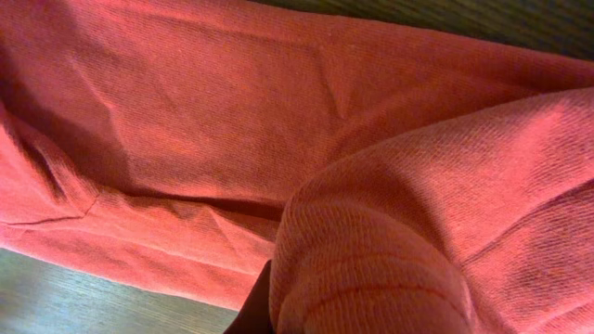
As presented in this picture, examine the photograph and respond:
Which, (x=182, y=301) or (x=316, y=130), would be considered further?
(x=182, y=301)

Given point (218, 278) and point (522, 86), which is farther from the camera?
point (218, 278)

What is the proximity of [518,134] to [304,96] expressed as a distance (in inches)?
2.66

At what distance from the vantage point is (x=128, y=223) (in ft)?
0.45

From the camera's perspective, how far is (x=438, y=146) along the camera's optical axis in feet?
0.30

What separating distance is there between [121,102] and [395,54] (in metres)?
0.10

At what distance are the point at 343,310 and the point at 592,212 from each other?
9.5 centimetres

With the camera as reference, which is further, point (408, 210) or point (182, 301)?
point (182, 301)

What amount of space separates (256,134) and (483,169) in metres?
0.08

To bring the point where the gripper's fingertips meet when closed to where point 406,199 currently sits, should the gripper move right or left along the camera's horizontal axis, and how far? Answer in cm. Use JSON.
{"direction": "right", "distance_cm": 3.6}

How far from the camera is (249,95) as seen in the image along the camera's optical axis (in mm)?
112

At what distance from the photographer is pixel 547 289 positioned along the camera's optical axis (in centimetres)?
10.8

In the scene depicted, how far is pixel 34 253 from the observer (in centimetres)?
16.6

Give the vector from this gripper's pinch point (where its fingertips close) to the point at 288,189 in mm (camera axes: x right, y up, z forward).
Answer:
(-2, 25, 29)

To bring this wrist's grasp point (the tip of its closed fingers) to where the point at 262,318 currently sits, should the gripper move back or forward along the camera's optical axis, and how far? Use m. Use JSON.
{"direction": "back", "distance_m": 0.036}

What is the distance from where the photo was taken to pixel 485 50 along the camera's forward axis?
95 millimetres

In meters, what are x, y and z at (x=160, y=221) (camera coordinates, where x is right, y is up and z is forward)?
(-0.060, -0.024, 0.133)

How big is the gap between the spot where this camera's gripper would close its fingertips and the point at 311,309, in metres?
0.03

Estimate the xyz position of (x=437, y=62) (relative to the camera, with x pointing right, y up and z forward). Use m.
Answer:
(0.047, 0.034, 0.098)

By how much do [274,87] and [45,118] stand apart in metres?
0.10

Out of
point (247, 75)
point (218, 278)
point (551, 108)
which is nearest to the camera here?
point (551, 108)

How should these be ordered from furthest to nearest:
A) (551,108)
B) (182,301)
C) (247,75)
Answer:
(182,301) → (247,75) → (551,108)

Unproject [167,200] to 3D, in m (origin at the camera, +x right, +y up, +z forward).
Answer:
(-0.056, -0.015, 0.133)

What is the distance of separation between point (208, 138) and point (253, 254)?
56 mm

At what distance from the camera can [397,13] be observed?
97 millimetres

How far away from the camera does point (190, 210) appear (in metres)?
0.13

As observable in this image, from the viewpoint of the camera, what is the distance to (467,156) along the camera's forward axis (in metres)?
0.09
